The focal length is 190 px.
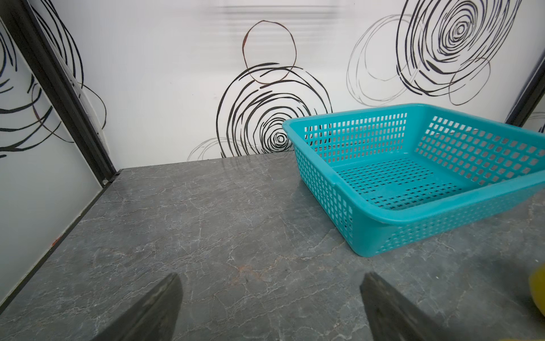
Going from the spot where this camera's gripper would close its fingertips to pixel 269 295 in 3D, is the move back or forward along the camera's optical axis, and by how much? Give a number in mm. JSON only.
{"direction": "forward", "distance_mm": 119}

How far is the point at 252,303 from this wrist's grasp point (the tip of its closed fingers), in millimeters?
142

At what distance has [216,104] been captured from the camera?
45.8 centimetres

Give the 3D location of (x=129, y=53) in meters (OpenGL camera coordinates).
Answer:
(-0.287, 0.226, -0.386)

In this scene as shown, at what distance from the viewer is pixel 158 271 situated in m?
0.24

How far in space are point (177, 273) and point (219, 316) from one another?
0.08 metres

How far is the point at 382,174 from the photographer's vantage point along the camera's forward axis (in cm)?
38.9

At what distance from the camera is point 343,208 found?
229 millimetres

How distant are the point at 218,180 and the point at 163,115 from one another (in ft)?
0.68

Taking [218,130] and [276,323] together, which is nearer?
[276,323]

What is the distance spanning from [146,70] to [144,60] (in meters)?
0.02

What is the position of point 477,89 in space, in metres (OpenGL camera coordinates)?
(0.606, 0.226, -0.558)

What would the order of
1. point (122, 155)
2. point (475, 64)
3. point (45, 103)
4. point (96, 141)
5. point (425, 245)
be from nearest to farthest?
point (425, 245) < point (45, 103) < point (96, 141) < point (122, 155) < point (475, 64)

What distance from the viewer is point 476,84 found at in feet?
1.80

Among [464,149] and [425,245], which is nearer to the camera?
[425,245]

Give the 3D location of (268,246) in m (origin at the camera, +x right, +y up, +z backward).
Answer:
(-0.003, -0.097, -0.264)

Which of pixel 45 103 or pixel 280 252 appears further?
pixel 45 103

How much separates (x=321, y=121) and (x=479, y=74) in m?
0.55

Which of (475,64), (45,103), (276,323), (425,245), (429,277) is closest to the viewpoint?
(276,323)

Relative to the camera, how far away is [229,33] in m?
0.40

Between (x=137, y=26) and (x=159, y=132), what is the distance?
0.653ft

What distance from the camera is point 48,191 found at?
1.092 ft

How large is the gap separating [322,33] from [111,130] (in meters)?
0.53

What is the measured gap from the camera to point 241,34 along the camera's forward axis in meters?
0.41

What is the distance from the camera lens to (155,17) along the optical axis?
1.207 feet

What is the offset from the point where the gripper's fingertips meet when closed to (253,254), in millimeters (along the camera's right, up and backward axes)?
(-23, -53, -161)

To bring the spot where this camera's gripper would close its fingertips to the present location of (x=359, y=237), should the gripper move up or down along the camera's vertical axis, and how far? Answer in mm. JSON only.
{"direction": "down", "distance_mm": 20}
